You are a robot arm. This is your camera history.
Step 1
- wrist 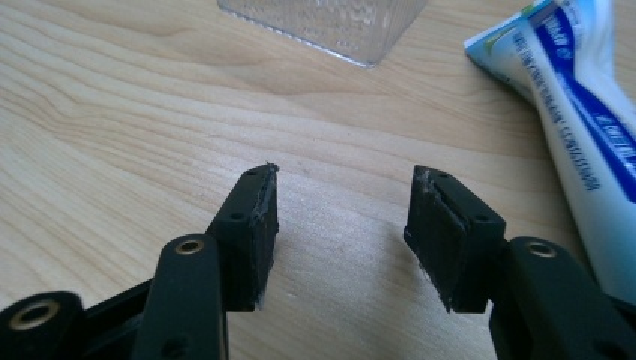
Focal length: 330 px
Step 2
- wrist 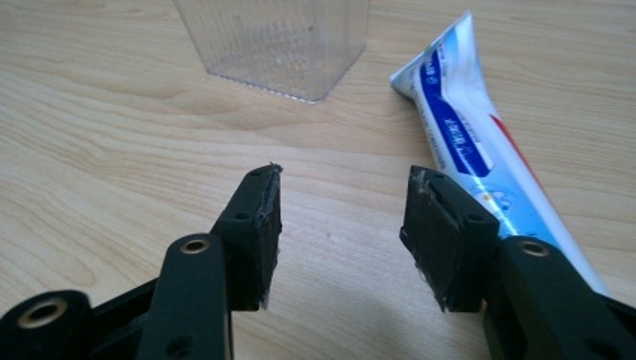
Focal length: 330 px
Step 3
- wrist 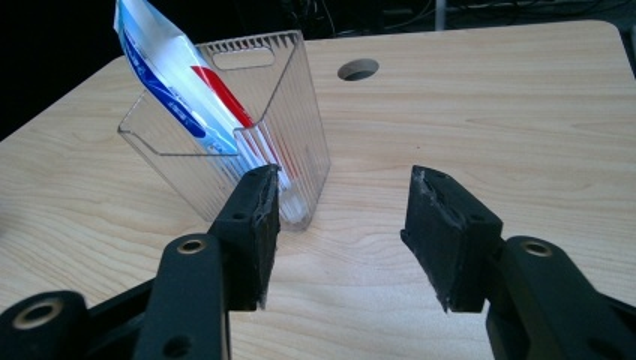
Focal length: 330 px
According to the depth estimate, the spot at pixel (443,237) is 0.081 metres from the camera.
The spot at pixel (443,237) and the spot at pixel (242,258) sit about 0.049 metres from each other.
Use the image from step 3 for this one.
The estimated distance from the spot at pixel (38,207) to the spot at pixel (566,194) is 0.505 metres.
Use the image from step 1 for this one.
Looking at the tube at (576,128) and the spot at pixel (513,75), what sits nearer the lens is the tube at (576,128).
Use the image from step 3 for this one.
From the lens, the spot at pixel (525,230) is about 0.205 metres away.
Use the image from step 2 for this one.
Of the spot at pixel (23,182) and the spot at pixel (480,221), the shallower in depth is the spot at pixel (480,221).
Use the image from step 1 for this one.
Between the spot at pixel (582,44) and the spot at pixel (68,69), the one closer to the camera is the spot at pixel (582,44).
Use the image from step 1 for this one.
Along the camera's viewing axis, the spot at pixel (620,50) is 0.169 metres out.
